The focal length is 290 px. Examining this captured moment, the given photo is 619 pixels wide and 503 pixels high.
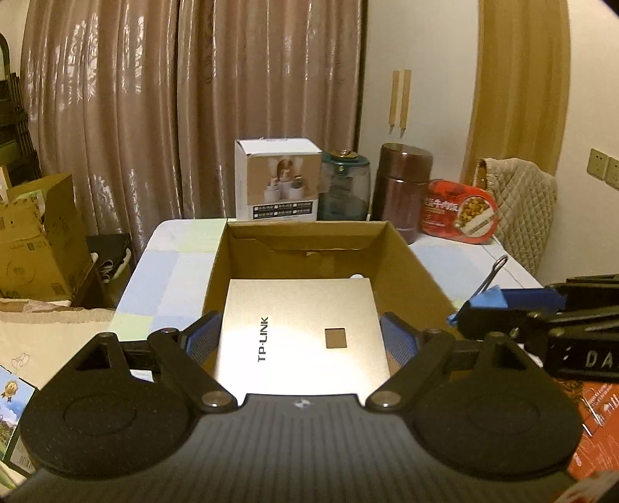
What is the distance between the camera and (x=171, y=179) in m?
1.325

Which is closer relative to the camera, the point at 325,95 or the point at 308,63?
the point at 308,63

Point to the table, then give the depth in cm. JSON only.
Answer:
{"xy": [166, 279], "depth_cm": 43.9}

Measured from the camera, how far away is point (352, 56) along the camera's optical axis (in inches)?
46.21

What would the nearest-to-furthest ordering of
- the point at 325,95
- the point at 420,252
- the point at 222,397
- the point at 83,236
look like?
the point at 222,397
the point at 420,252
the point at 83,236
the point at 325,95

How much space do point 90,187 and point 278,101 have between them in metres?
1.101

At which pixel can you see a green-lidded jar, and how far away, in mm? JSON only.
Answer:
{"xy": [344, 190], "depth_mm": 526}

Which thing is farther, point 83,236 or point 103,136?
point 103,136

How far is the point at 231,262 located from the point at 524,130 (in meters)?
0.888

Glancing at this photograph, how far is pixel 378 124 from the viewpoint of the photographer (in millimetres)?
1143

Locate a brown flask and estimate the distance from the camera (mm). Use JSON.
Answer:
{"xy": [404, 190], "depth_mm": 528}

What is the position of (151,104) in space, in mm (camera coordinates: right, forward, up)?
(-725, 1133, 677)

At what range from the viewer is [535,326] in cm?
9.3

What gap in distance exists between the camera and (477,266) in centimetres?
52.1

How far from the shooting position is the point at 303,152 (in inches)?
18.35

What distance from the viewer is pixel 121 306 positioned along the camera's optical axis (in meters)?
0.370

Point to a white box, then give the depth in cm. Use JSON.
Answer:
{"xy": [277, 180], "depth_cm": 47.3}

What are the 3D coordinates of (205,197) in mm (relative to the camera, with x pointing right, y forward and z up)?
(-486, 1387, 244)

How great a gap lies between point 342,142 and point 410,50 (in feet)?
2.165

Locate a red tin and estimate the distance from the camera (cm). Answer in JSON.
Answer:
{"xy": [459, 213], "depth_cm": 58.6}

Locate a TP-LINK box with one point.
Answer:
(302,333)

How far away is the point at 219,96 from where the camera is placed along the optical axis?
3.837ft

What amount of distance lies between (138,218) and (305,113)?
1032 mm
